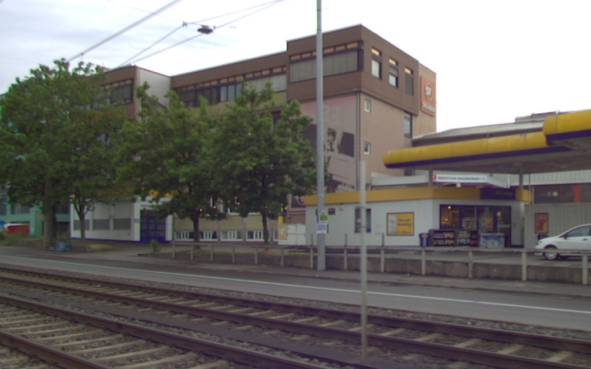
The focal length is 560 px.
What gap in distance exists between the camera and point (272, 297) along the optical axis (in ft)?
52.0

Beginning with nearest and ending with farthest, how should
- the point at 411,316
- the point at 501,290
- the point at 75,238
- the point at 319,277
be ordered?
the point at 411,316 → the point at 501,290 → the point at 319,277 → the point at 75,238

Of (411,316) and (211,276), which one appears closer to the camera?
(411,316)

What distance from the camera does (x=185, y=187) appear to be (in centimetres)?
2934

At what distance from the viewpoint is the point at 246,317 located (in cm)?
1148

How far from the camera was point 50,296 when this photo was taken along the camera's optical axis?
51.1 feet

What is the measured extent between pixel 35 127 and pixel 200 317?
37.6m

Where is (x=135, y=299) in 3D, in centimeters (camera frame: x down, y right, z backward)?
(296, -418, -1517)

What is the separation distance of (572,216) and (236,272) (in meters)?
16.8

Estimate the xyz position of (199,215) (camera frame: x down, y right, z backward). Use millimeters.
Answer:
(1801, -5585, -33913)

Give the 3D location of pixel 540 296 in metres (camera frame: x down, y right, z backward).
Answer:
(3.08, 6.94, -15.11)

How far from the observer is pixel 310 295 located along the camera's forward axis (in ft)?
53.9

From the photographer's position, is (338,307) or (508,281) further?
(508,281)

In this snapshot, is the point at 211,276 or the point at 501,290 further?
the point at 211,276

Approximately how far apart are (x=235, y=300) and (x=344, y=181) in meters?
28.6

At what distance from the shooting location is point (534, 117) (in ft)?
161

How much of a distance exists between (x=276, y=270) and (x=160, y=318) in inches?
620

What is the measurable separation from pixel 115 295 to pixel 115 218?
1590 inches

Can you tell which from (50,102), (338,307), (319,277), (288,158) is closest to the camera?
(338,307)

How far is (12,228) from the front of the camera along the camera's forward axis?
70.3 meters

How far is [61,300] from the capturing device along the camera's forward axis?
1482 cm

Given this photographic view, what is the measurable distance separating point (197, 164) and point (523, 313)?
70.2 feet

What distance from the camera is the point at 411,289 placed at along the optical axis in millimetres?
18043
